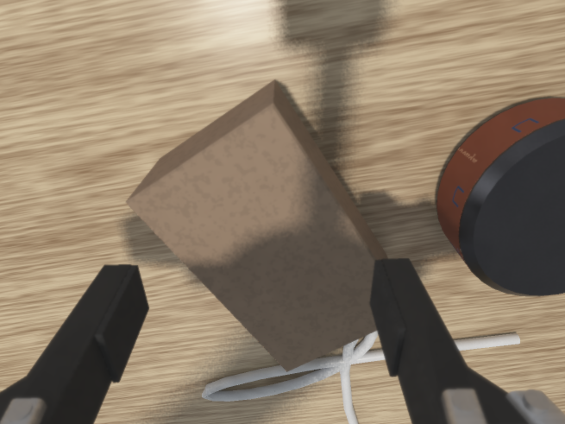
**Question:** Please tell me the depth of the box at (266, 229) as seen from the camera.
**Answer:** 14.2 centimetres

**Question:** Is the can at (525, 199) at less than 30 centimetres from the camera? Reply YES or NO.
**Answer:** YES

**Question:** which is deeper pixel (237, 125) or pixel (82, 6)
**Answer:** pixel (82, 6)

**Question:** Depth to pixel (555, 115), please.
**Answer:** 14.4 centimetres

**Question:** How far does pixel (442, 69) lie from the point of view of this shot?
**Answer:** 16.0 centimetres

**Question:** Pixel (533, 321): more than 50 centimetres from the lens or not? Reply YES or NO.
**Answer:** NO

